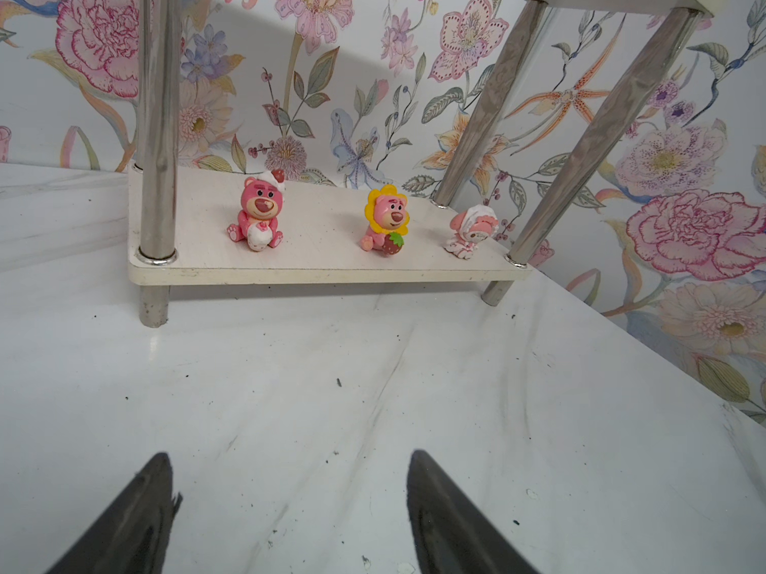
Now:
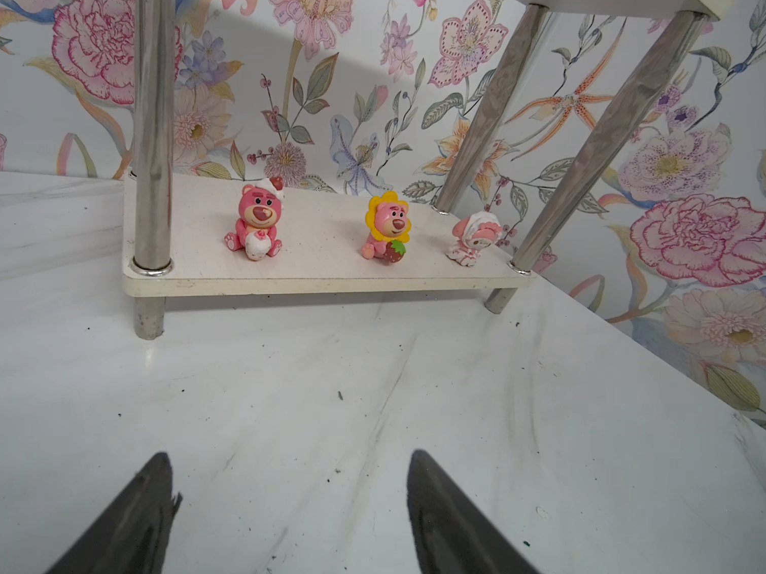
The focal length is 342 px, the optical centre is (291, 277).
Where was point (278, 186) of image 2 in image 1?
[280, 178]
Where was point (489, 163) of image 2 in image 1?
[489, 157]
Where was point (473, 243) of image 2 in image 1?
[470, 236]
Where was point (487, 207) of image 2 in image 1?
[485, 201]
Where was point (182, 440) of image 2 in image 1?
[186, 422]
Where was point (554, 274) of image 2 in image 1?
[551, 267]
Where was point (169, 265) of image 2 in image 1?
[173, 255]
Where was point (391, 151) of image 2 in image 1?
[391, 145]
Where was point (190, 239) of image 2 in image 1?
[193, 230]
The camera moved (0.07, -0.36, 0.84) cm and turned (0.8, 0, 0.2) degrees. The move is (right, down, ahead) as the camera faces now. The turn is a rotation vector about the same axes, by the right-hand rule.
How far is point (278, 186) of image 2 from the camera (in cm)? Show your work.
Same point in image 1: (280, 178)
Lens distortion: small
Without the rotation = (280, 178) rotated by (-0.8, 0, -0.2) degrees = (280, 183)
Shift in y = 183 - 186 = -3 px, too small to triangulate
Estimated depth ≈ 29.1 cm
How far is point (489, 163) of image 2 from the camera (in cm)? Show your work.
Same point in image 1: (489, 157)
Lens distortion: small, but non-square pixels can throw off triangulation
Estimated depth ≈ 80.7 cm
